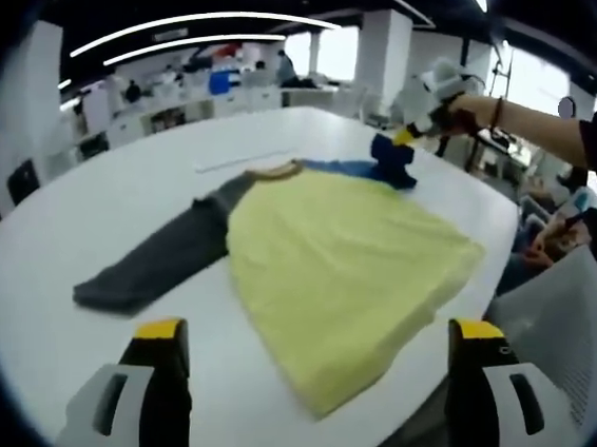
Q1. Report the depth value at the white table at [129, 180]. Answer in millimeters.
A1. 461 millimetres.

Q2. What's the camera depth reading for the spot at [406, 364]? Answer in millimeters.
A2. 169 millimetres.

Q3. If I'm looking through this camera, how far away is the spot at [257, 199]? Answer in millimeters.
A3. 378 millimetres.

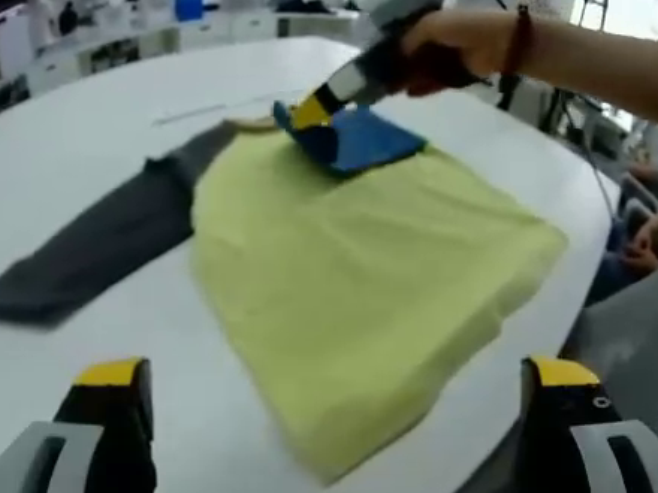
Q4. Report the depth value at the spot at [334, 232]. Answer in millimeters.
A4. 277 millimetres.

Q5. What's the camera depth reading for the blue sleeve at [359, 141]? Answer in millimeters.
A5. 403 millimetres.

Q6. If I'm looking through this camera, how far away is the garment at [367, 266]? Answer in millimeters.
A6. 253 millimetres.

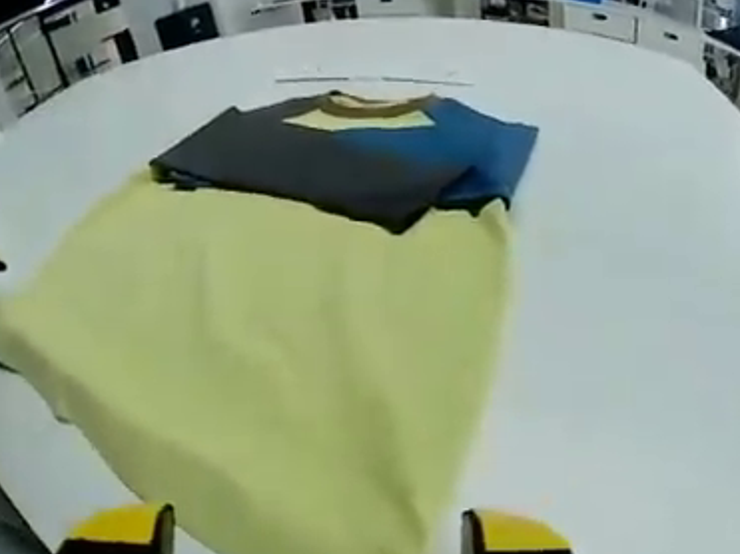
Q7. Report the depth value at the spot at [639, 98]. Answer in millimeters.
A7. 449 millimetres.

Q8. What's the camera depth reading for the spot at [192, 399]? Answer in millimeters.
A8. 175 millimetres.

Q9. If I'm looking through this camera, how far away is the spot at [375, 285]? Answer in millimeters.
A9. 222 millimetres.

